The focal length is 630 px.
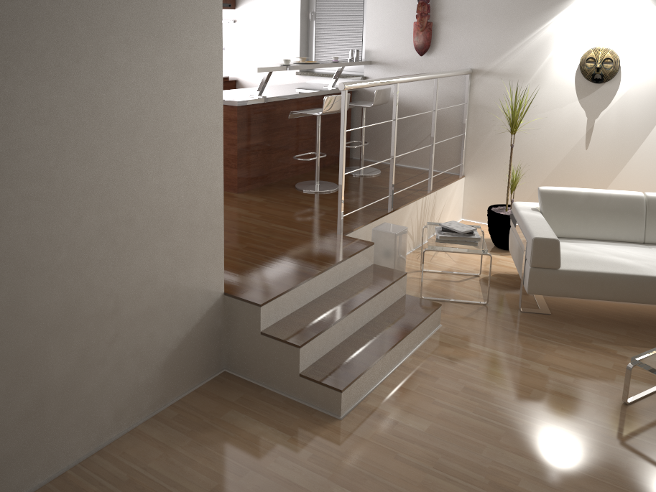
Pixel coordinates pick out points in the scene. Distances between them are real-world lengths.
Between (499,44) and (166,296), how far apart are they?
4.08 meters

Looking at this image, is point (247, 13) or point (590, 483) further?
point (247, 13)

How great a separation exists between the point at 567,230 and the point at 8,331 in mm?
3696

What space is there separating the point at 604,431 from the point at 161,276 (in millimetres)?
2228

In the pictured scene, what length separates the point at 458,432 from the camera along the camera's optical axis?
3127 mm

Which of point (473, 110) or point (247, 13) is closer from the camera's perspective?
point (473, 110)

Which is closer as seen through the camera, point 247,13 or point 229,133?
point 229,133

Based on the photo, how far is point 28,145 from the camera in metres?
2.26

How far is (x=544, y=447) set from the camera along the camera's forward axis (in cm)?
304

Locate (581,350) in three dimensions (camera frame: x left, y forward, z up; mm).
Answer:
(-1511, 3913, -609)

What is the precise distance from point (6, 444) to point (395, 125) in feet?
10.8

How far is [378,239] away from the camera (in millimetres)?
4443

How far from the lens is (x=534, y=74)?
556 cm

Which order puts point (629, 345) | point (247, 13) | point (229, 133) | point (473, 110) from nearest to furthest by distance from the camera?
point (629, 345) → point (229, 133) → point (473, 110) → point (247, 13)

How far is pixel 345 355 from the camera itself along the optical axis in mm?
3454

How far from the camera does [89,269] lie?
8.64ft

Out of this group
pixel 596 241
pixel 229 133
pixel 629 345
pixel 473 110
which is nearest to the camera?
pixel 629 345

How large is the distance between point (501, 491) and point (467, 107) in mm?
3997

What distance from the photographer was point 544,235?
4.09 m

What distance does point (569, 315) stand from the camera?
435 cm

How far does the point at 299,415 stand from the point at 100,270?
3.96ft

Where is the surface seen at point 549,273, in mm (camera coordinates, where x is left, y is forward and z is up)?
(-1412, 4116, -167)

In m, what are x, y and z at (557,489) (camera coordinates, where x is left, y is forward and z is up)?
(-0.95, 2.79, -0.99)
